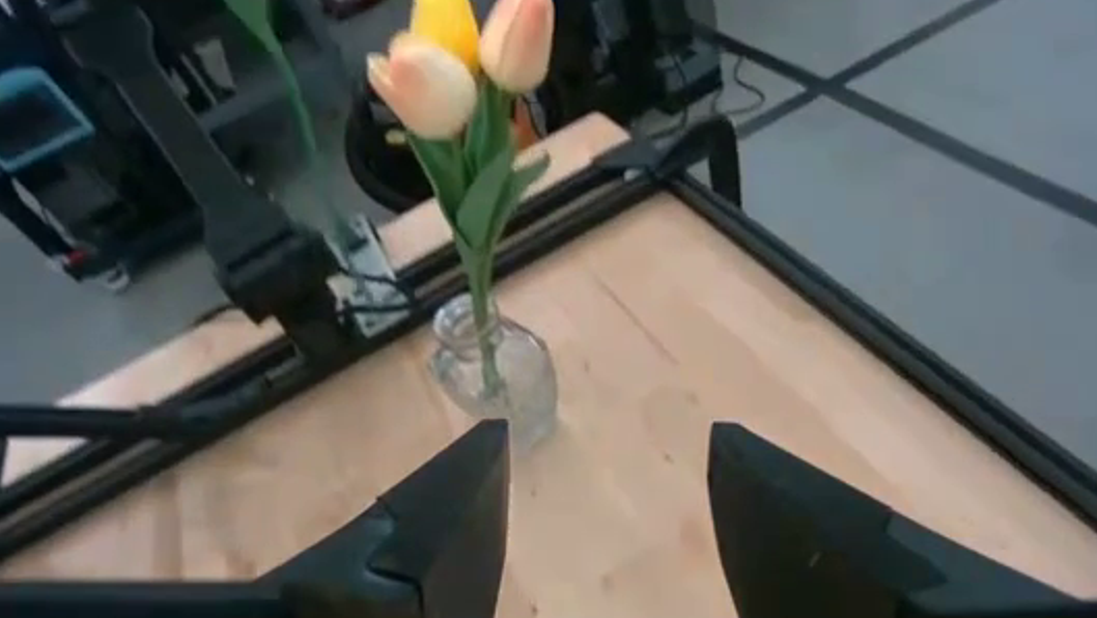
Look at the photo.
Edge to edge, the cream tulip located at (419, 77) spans 4.1 cm.
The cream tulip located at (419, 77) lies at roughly 27.3 cm from the camera.
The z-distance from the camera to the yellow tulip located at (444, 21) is 29.7 cm.
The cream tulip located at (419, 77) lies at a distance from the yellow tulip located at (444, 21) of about 4.2 cm.
